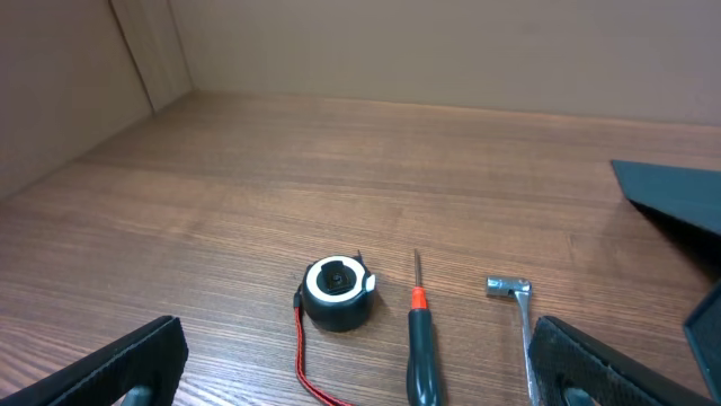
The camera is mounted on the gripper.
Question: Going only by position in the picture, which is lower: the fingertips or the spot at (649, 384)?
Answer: The spot at (649, 384)

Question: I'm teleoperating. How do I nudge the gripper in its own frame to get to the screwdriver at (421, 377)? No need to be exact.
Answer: Right: 4 centimetres, down: 12 centimetres, forward: 9 centimetres

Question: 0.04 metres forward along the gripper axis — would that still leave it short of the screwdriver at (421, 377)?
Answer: Yes

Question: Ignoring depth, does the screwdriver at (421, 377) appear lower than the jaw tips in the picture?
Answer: Yes

